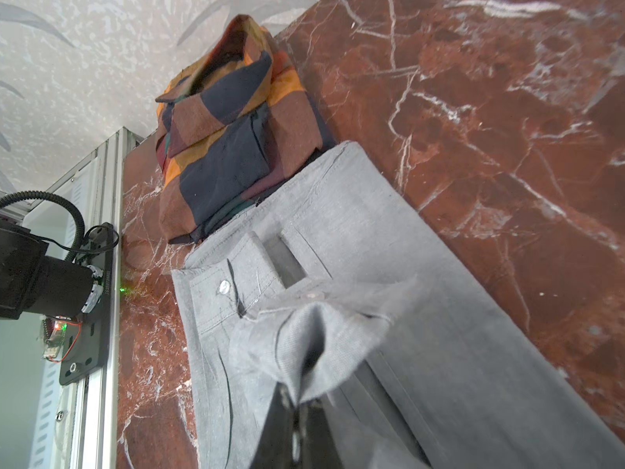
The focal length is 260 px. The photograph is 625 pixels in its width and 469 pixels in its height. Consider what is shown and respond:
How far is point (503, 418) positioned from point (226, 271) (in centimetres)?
21.6

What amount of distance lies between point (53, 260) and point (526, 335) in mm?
456

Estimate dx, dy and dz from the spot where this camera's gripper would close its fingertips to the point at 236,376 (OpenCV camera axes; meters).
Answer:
(-0.057, 0.063, 0.128)

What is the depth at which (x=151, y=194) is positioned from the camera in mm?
378

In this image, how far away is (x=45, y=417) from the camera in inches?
11.38

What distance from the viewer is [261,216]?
0.273 meters

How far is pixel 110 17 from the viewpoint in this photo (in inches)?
14.90

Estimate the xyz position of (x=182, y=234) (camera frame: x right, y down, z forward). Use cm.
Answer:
(-15.1, 0.0, 29.4)

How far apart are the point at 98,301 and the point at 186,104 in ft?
0.846

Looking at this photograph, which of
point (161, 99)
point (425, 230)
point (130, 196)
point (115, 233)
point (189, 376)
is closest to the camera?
point (425, 230)

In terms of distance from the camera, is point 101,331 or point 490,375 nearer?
point 490,375

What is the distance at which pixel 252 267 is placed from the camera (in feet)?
0.756

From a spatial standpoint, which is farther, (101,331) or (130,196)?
(130,196)

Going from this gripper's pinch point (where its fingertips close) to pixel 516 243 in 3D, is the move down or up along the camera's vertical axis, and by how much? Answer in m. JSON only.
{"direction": "up", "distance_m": 0.045}

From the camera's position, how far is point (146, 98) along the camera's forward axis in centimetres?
47.5

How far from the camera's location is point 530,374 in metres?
0.164

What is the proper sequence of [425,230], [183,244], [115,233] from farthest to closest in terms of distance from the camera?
[115,233] → [183,244] → [425,230]

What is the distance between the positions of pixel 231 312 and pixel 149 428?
142mm

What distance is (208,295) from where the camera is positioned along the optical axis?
242 mm

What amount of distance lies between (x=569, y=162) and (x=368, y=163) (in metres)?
0.137

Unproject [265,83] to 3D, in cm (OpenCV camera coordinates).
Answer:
(-5.3, -15.4, 28.5)

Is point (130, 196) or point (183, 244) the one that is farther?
point (130, 196)

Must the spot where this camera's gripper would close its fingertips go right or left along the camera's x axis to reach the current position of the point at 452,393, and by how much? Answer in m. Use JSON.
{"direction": "right", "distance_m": 0.094}

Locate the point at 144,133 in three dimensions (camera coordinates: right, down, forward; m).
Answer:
(-0.349, -0.195, 0.522)

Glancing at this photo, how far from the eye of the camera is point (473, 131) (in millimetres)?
235

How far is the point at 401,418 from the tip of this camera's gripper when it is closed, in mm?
120

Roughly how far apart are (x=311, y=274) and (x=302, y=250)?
2.4cm
